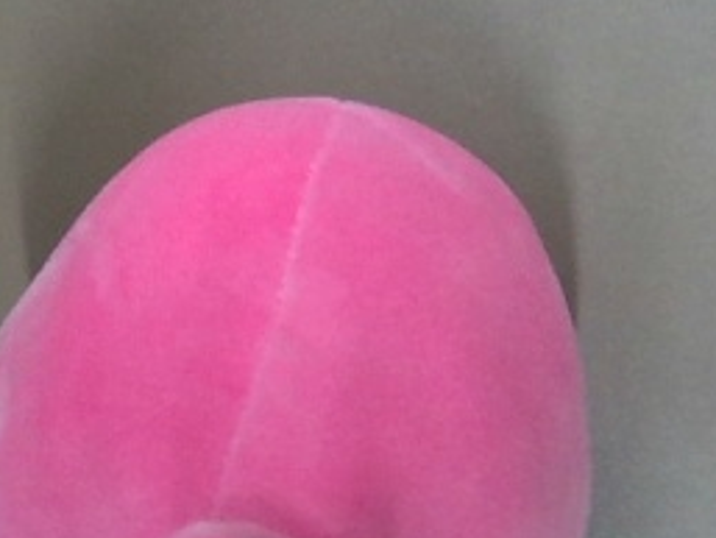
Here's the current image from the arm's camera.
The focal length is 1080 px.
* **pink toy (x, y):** column 274, row 391
